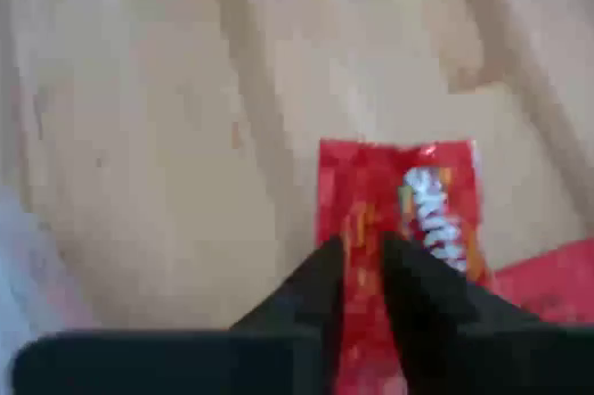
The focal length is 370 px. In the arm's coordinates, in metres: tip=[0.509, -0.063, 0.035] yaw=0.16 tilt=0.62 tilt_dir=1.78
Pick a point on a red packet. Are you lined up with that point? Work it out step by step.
Red packet: pixel (391, 189)
Where the gripper would land if it went straight down: (360, 262)
Gap right in the picture: about 0.012 m
Gap up in the picture: about 0.026 m
Picture right, in the arm's axes = (cos(yaw), sin(yaw)) = (cos(0.16), sin(0.16)) = (0.987, 0.159)
Picture up, in the arm's axes = (-sin(yaw), cos(yaw)) = (-0.159, 0.987)
Move = gap right * picture right + gap up * picture up = 0.012 * (0.987, 0.159) + 0.026 * (-0.159, 0.987) = (0.008, 0.028) m
New position = tip + move = (0.509, -0.063) + (0.008, 0.028) = (0.517, -0.035) m
Length of the move = sqrt(0.008^2 + 0.028^2) = 0.029 m
Lined up (within 0.02 m)? 0.029 >= 0.02, so no
